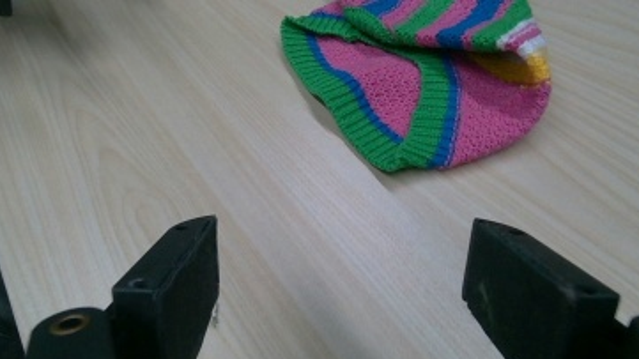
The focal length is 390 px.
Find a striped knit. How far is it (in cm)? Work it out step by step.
Pixel: (425, 69)
Endpoints: (305, 85), (549, 85)
Size in pixels = 549 − 305 = 244 px
Physical size ≈ 12.2 cm
Distance from the camera = focal length × physical size / size in pixels = 390 × 12.2 / 244 = 19.5 cm
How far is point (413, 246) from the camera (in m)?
0.172
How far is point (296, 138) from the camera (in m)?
0.211
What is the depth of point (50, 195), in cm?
20.7
